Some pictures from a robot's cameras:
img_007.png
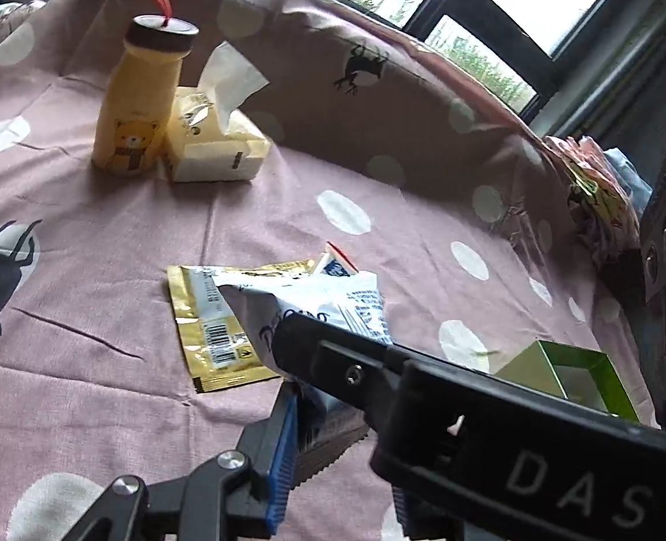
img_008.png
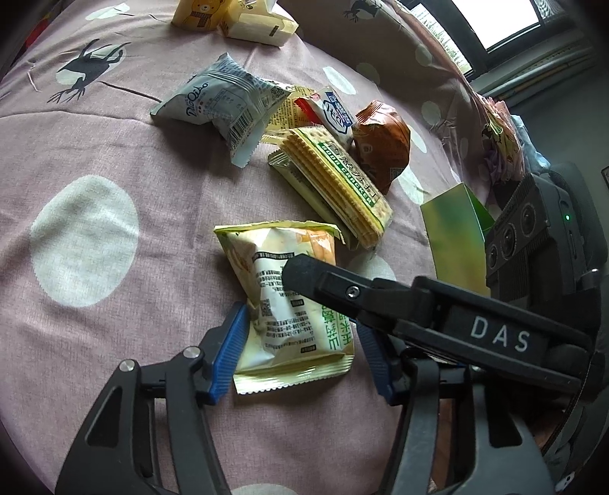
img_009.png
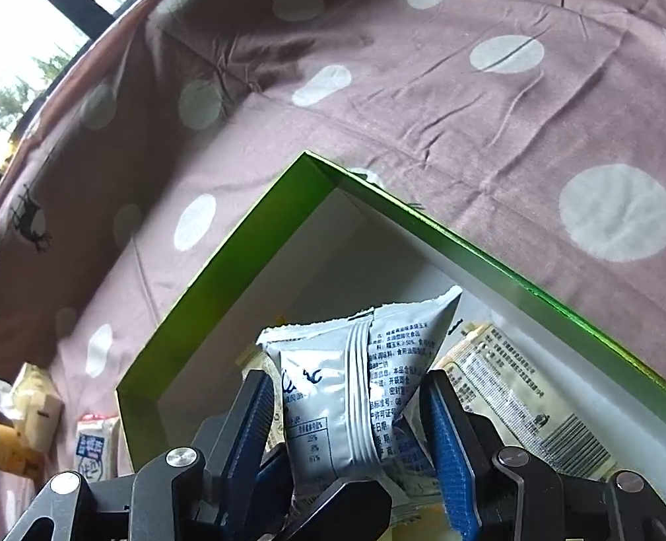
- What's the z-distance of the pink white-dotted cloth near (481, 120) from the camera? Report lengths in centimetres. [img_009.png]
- approximately 26.3 cm
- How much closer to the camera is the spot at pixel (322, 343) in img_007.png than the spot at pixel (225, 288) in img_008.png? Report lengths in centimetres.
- 2.7 cm
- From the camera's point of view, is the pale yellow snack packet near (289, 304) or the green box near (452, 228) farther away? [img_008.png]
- the green box
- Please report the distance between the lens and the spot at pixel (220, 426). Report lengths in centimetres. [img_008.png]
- approximately 8.3 cm
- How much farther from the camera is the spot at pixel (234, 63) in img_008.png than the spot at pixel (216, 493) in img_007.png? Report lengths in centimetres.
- 5.5 cm
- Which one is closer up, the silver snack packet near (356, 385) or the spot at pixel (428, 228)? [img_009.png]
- the silver snack packet near (356, 385)
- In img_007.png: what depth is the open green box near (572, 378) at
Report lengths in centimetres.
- approximately 36.5 cm
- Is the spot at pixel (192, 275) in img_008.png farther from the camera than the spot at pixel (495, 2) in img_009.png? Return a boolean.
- false
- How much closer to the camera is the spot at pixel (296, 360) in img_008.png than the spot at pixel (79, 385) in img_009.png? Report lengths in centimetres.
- 30.9 cm
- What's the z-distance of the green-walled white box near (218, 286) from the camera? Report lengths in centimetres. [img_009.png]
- approximately 24.1 cm
